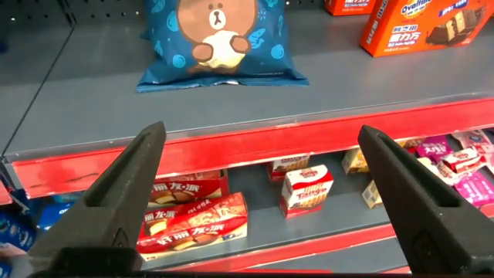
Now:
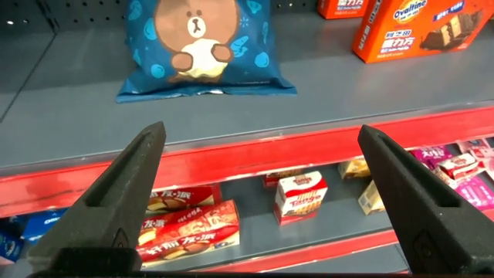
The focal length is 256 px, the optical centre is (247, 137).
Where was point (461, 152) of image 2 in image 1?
[462, 148]
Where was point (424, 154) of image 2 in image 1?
[427, 150]
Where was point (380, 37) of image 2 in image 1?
[388, 31]
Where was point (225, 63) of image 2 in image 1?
[243, 54]
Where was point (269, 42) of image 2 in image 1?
[284, 35]
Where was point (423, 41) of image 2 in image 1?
[428, 36]
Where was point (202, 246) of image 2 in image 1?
[211, 237]
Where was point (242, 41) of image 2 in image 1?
[259, 33]
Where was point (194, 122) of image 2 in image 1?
[212, 110]
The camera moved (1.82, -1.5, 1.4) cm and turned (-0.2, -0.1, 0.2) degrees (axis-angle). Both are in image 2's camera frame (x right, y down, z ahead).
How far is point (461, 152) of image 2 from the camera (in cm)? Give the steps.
Same point in image 1: (462, 148)
Lens distortion: small
With the camera's turn undone = (462, 148) rotated by (0.2, 0.1, -0.2) degrees = (463, 146)
Disparity in y = 146 - 152 = -6 px, too small to triangulate
Estimated depth: about 71.8 cm
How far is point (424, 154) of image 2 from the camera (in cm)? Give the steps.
Same point in image 1: (427, 150)
Lens distortion: small
With the camera's turn undone = (427, 150) rotated by (0.2, 0.1, -0.2) degrees = (428, 148)
Disparity in y = 148 - 154 = -6 px, too small to triangulate
Estimated depth: about 70.9 cm
